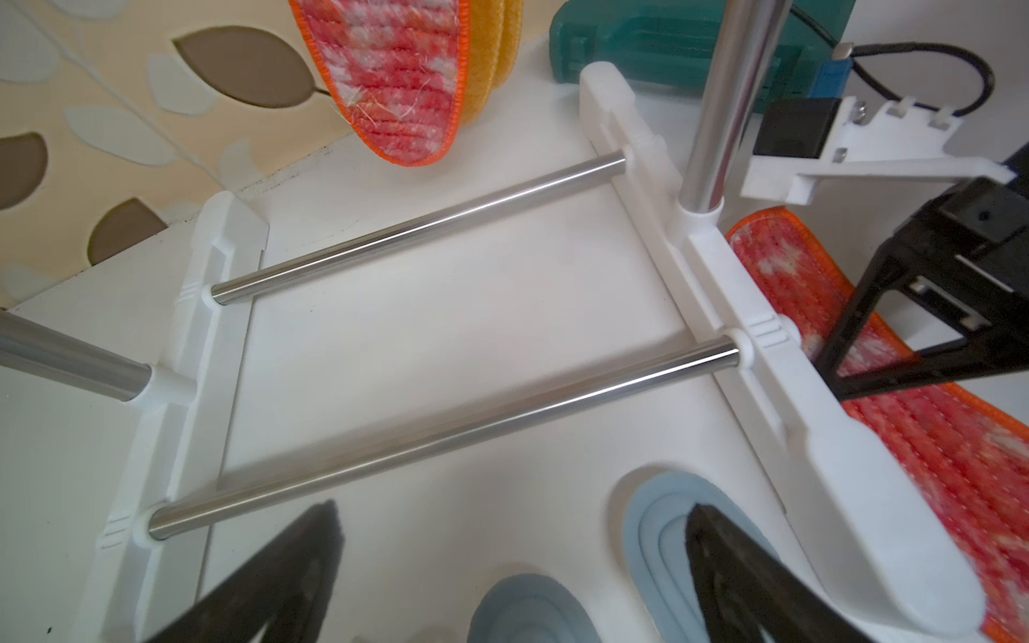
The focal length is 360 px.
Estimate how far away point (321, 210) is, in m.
0.37
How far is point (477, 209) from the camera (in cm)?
30.2
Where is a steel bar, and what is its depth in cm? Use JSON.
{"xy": [191, 514], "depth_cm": 20.4}
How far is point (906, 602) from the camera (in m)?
0.13
